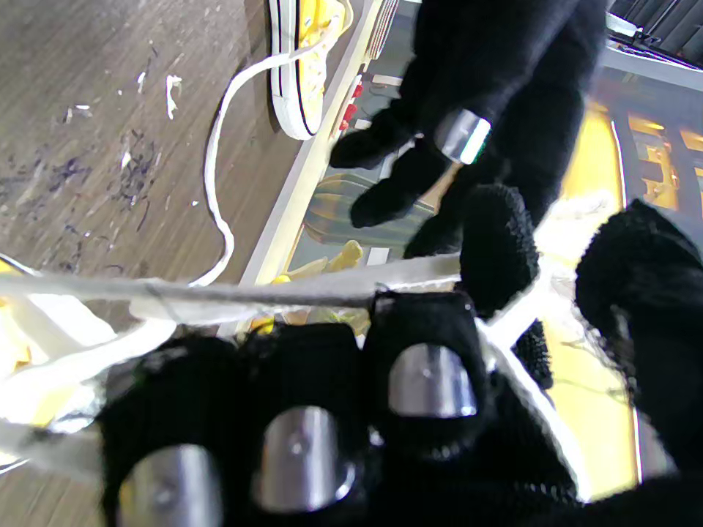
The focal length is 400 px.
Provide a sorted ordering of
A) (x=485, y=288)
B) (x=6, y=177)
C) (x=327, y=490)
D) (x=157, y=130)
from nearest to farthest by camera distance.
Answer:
(x=327, y=490), (x=485, y=288), (x=6, y=177), (x=157, y=130)

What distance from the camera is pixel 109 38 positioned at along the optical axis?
0.208 m

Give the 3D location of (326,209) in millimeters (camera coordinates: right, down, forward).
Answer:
(-32, -73, 553)

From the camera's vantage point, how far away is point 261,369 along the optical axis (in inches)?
2.68

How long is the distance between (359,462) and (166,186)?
0.950ft

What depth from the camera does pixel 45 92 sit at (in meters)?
0.178

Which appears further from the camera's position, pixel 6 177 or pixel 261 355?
pixel 6 177

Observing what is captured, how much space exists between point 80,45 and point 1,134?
0.192 feet

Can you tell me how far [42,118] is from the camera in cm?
17.9

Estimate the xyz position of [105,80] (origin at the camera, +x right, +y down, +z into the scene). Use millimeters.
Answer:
(-126, -95, 213)

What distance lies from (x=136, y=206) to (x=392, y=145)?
17.6 cm

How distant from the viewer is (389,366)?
0.205 ft

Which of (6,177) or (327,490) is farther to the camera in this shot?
(6,177)

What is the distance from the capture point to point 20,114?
169mm

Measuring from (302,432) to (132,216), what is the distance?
0.829ft

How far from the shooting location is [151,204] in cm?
28.5

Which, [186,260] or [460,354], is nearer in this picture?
[460,354]

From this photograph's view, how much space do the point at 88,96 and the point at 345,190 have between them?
382 mm

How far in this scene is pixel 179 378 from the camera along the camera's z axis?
0.068 m

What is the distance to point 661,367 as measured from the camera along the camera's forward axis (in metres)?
0.058

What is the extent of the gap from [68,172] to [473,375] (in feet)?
0.724

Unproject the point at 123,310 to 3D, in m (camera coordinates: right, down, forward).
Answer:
(-0.155, 0.032, 0.279)

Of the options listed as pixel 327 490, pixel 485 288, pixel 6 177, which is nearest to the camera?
pixel 327 490
